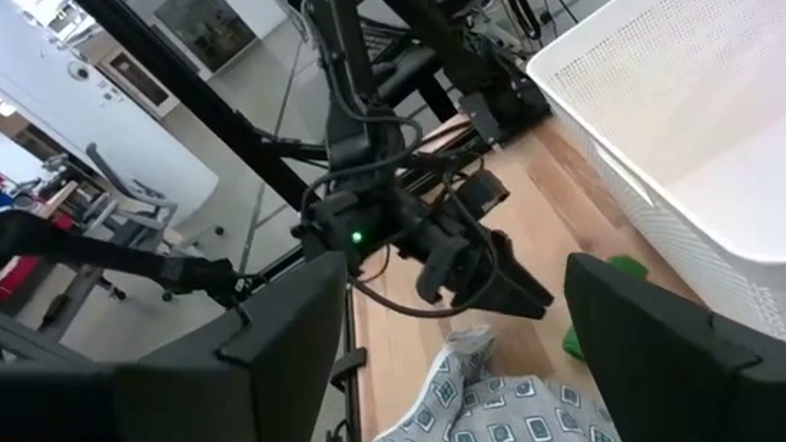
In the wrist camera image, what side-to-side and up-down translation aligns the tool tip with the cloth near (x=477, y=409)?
4.0 cm right / 23.6 cm down
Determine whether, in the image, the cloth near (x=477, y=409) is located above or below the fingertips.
below
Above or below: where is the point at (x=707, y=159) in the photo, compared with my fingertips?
above
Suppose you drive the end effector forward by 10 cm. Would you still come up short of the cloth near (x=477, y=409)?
yes
